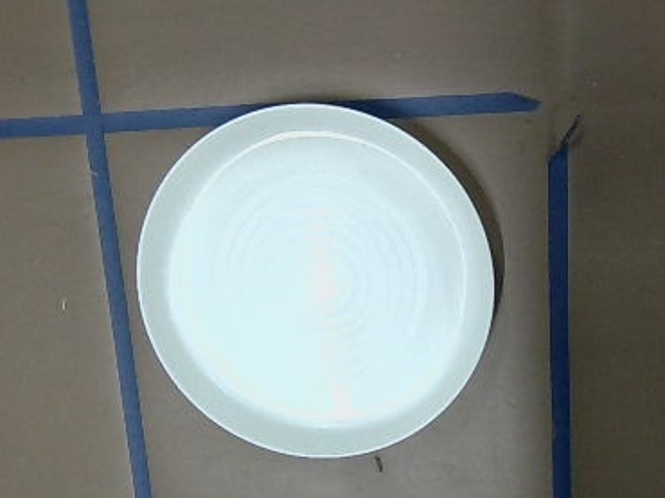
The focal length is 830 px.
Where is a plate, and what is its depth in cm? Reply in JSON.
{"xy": [319, 295], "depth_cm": 43.5}
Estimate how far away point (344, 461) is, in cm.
46.0
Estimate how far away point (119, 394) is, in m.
0.461
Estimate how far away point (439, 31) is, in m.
0.406
